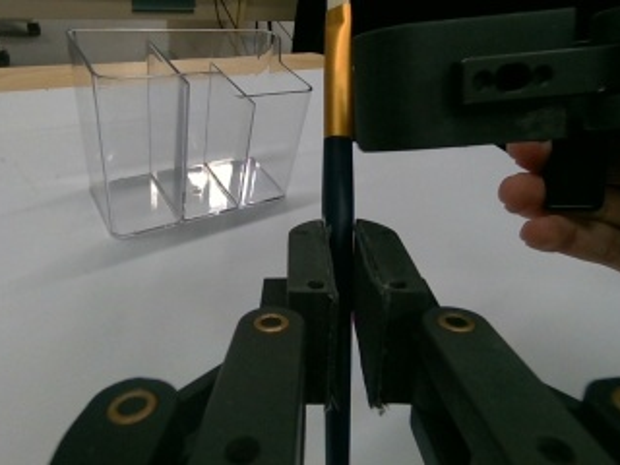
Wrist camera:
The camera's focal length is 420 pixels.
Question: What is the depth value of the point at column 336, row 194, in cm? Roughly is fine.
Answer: 9 centimeters

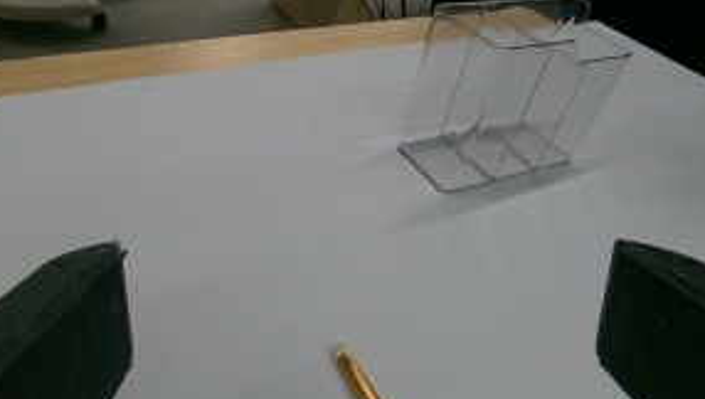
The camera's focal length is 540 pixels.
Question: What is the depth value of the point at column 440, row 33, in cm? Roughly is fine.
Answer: 33 centimeters

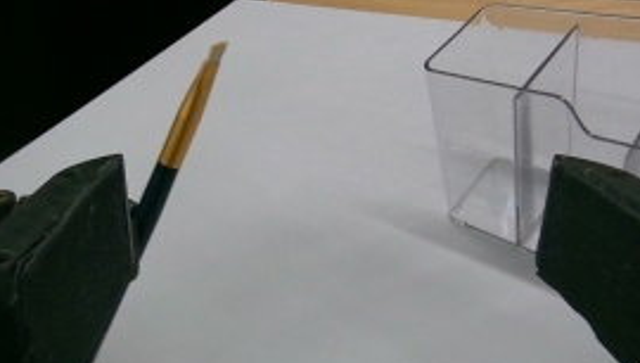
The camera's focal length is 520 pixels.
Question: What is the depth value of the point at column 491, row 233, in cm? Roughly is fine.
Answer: 28 centimeters

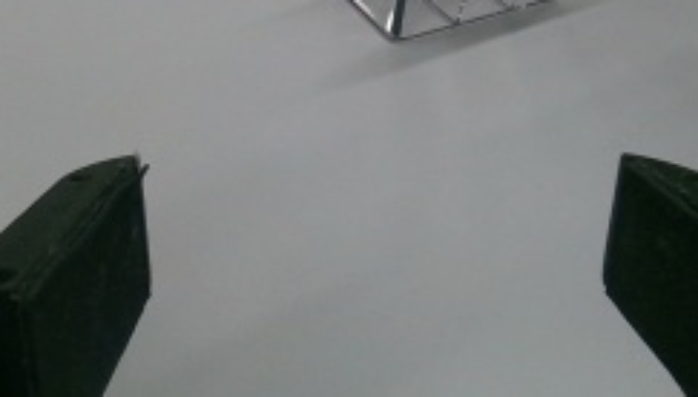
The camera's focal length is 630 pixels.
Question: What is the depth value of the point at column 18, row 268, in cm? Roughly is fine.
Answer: 6 centimeters

